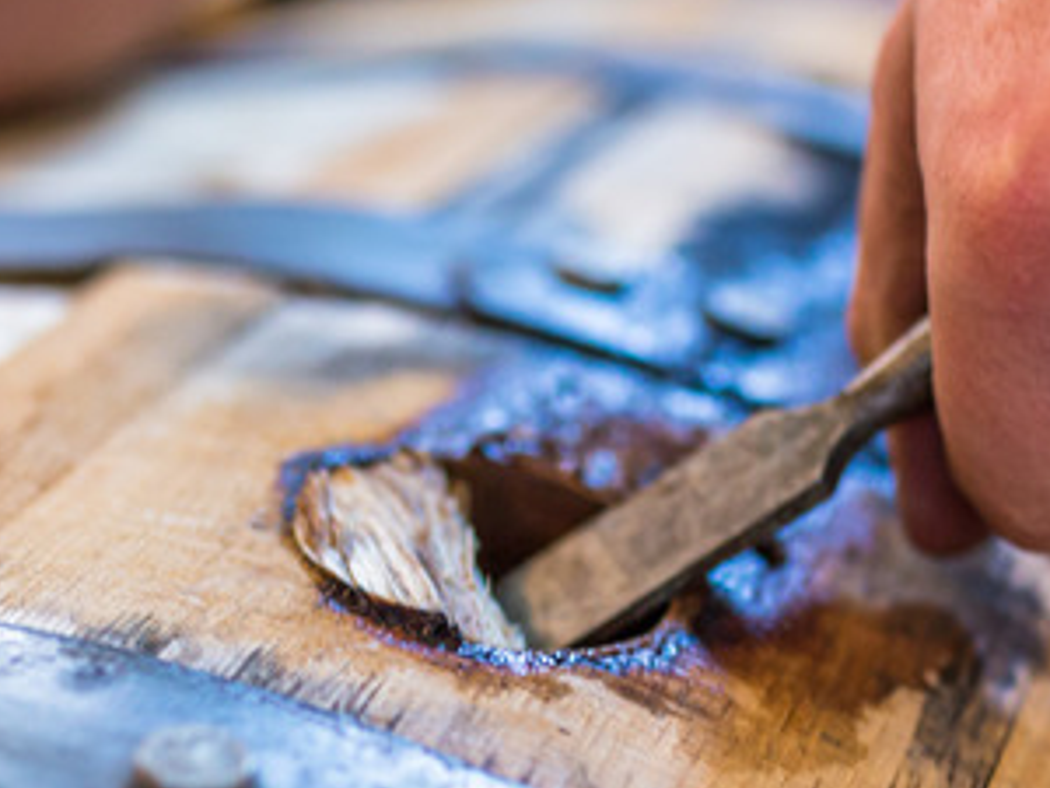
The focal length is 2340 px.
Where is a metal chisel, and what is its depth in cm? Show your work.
Pixel: (712, 506)
Edge pixels: (519, 628), (932, 362)
Size in the image = sqrt((932 - 519)^2 + (628 - 362)^2) = 491 px
Physical size ≈ 7.5 cm
Distance from the camera = focal length * physical size / size in the image = 2340 * 7.5 / 491 = 35.7 cm
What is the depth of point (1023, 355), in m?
0.342
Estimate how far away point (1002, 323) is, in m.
0.340
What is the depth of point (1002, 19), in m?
0.337
